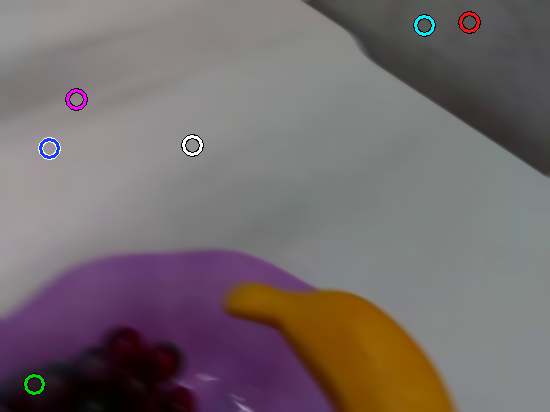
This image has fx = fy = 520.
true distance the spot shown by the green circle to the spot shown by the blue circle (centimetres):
18.9
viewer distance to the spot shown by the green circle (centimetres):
21.3
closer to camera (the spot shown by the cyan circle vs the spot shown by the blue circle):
spot shown by the blue circle
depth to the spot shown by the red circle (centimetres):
50.5
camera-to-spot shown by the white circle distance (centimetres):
38.7
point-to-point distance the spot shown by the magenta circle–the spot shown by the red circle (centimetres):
36.5
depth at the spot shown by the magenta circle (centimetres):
39.2
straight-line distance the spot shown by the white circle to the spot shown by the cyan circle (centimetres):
29.7
